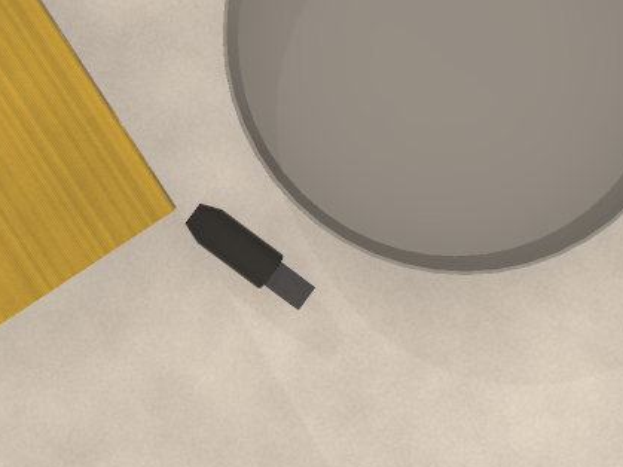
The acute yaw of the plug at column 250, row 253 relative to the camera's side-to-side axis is 37°.
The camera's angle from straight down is 5°.
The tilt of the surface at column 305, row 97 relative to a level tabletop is 0°.
